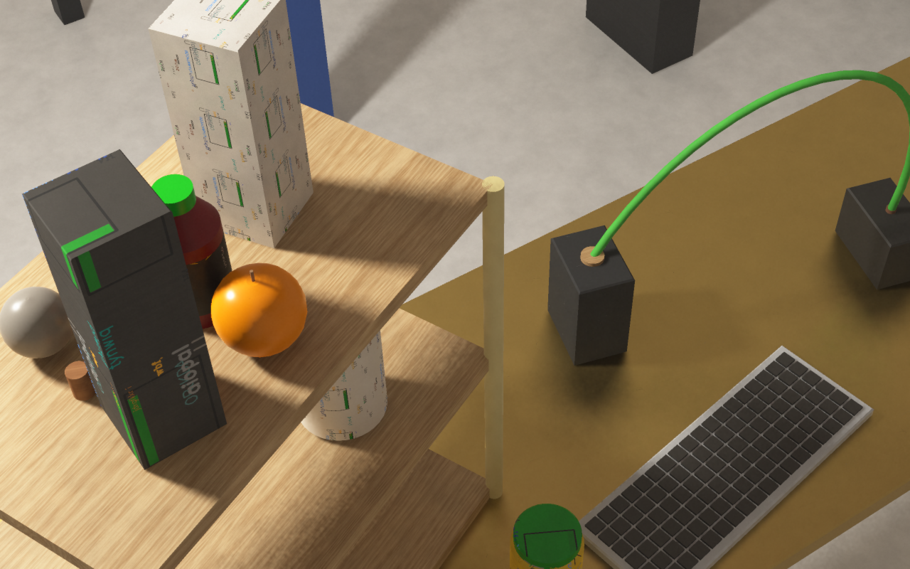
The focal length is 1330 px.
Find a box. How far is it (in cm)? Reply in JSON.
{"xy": [236, 111], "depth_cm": 96.5}
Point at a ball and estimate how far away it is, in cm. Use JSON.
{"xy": [35, 323], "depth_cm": 96.1}
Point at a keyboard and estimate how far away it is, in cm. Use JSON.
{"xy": [725, 469], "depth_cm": 145.2}
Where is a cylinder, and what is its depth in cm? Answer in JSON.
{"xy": [79, 380], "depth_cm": 95.3}
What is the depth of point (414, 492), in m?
1.442
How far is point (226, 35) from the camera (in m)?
0.931
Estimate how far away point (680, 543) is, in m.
1.394
